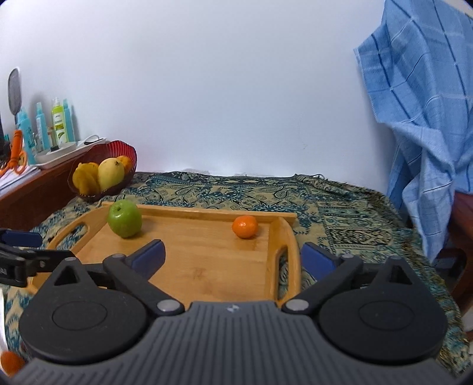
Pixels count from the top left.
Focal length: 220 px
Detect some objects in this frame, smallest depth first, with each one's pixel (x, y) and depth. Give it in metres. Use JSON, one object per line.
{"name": "wooden tray", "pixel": [205, 260], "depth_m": 0.285}
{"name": "green apple", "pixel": [124, 218], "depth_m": 0.309}
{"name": "orange fruit", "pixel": [245, 226], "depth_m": 0.313}
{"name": "yellow pear", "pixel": [111, 172], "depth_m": 0.484}
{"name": "orange fruit", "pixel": [127, 163], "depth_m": 0.547}
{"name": "green spray bottle", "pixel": [58, 114], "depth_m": 0.587}
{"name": "red fruit bowl", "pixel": [98, 153], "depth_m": 0.604}
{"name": "white tray", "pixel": [81, 148], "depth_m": 0.607}
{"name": "blue bottle", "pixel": [68, 120], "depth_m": 0.662}

